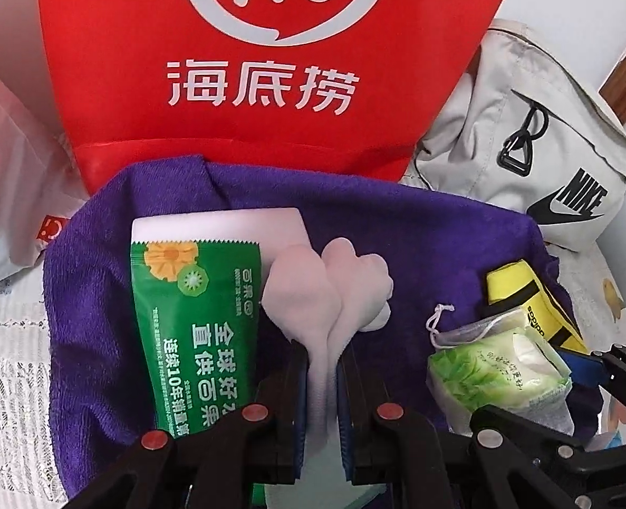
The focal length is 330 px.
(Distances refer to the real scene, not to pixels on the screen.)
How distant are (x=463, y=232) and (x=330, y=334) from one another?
175mm

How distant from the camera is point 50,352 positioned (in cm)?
9.6

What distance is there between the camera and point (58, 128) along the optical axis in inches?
5.71

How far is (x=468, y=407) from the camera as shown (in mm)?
138

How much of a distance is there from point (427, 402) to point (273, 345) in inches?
3.85

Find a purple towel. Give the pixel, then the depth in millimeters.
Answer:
[431, 228], 233 millimeters

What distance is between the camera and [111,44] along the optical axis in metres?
0.102

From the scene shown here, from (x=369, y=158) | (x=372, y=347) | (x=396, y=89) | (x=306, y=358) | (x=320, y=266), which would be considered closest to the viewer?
(x=306, y=358)

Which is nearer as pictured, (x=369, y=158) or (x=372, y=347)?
(x=372, y=347)

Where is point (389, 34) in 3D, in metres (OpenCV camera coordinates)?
(0.036, -0.106, 0.127)

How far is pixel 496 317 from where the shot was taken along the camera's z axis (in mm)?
185

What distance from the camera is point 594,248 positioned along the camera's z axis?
0.358m

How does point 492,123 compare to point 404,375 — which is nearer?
point 404,375

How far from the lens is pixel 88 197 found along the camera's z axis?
7.07 inches

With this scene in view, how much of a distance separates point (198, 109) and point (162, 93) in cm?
2.2

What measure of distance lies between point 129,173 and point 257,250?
94 millimetres

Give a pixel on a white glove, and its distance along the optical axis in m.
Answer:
[330, 291], 0.120 m

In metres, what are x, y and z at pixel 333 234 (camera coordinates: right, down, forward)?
(0.013, -0.013, 0.212)

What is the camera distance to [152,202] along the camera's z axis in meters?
0.162
